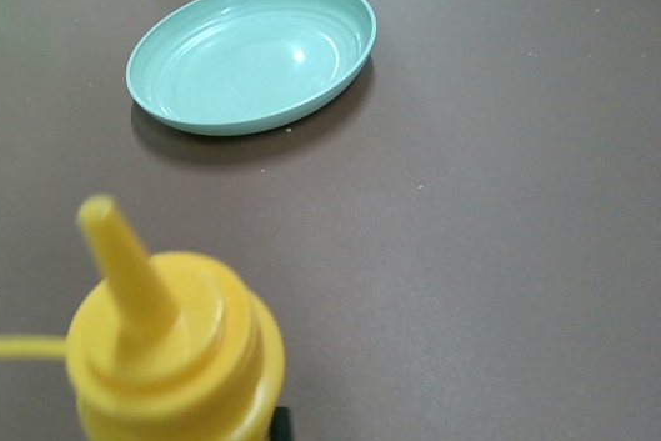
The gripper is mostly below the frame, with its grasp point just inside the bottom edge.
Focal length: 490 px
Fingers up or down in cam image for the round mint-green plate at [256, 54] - up
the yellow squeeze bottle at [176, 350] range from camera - 9 centimeters
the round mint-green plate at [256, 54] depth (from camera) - 40 centimeters
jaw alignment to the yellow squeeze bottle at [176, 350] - left by 1 centimeter / up by 5 centimeters
